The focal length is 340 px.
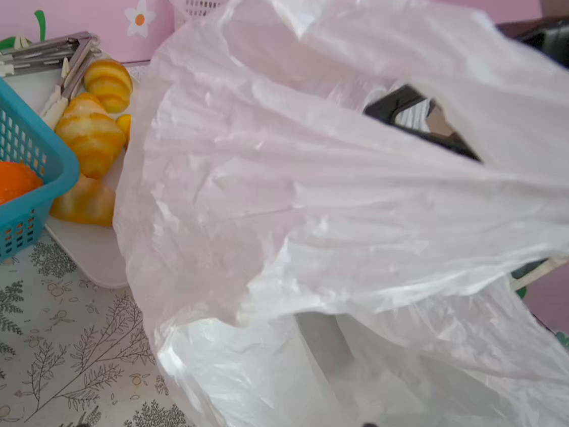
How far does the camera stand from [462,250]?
0.319 feet

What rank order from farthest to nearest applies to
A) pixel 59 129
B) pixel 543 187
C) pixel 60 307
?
pixel 59 129 → pixel 60 307 → pixel 543 187

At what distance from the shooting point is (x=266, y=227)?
10.3 cm

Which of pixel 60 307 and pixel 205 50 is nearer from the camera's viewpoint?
pixel 205 50

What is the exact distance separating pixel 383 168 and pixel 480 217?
0.026 metres

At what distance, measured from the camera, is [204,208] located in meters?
0.116

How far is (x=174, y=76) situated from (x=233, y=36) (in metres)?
0.026

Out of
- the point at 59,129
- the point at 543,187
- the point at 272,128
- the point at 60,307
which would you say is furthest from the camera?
the point at 59,129

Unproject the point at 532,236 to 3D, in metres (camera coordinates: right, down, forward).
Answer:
(0.058, 0.006, 0.093)

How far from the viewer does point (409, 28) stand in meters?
0.110

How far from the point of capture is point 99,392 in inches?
10.67

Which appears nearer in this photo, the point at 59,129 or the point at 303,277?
the point at 303,277

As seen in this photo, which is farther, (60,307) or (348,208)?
(60,307)

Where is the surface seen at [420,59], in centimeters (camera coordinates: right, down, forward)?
(3.7, -4.0, 10.8)

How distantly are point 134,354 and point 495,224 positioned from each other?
316mm

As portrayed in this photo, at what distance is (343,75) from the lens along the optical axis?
0.118 meters

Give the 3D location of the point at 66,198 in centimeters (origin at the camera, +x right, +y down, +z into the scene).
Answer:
(-23.8, -1.5, 33.7)

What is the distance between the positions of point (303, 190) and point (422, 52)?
0.049m

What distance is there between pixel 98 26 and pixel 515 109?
643 millimetres

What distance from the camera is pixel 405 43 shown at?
0.361ft

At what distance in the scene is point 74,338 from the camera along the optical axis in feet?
0.941

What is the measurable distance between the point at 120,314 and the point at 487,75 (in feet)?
1.112

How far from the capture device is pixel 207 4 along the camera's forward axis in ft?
2.197
